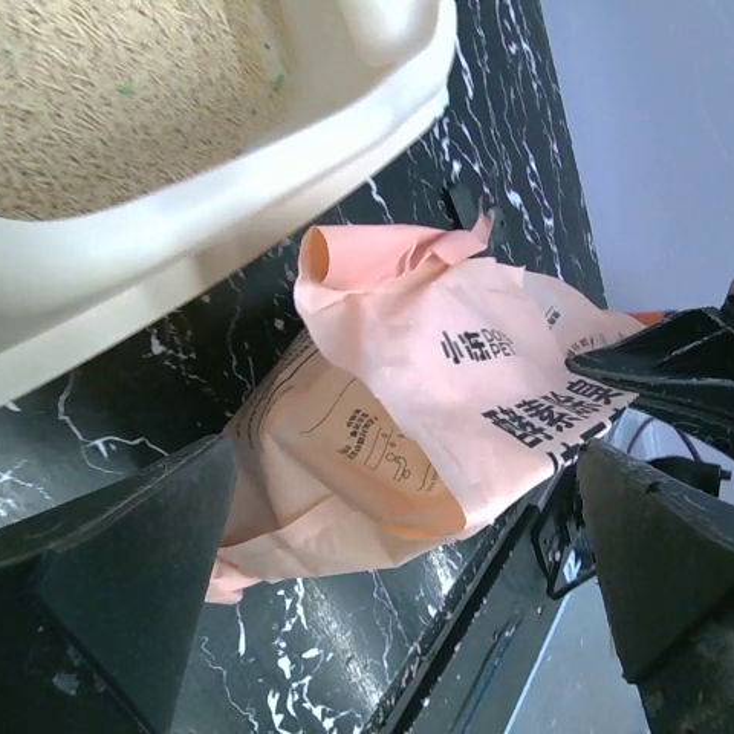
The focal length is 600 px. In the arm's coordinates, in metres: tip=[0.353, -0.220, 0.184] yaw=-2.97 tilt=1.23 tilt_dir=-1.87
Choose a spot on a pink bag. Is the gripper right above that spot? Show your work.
Pink bag: pixel (490, 416)
Going straight down, the gripper lands at: (85, 443)
Offset right in the image ~ 0.088 m
Offset up in the image ~ 0.013 m
Image right, in the arm's axes = (cos(yaw), sin(yaw)) = (cos(-2.97), sin(-2.97)) = (-0.985, -0.171)
Image up, in the arm's axes = (-sin(yaw), cos(yaw)) = (0.171, -0.985)
Move = offset right * image right + offset up * image up = 0.088 * (-0.985, -0.171) + 0.013 * (0.171, -0.985) = (-0.084, -0.028) m
New position = tip + move = (0.353, -0.220) + (-0.084, -0.028) = (0.269, -0.248) m
Length of the move = sqrt((-0.084)**2 + (-0.028)**2) = 0.089 m
Lined up (within 0.02 m)? 0.089 >= 0.02, so no
